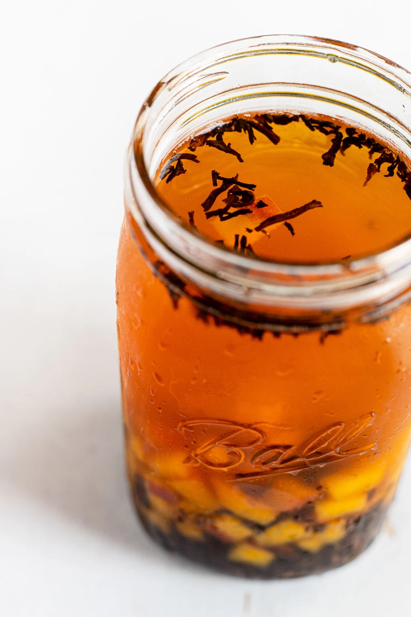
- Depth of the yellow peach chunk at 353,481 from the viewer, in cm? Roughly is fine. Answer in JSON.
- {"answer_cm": 35}
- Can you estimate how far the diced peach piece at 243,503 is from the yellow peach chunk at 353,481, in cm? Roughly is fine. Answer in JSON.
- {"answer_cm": 3}
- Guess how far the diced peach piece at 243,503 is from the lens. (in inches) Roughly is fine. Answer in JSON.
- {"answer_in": 14}
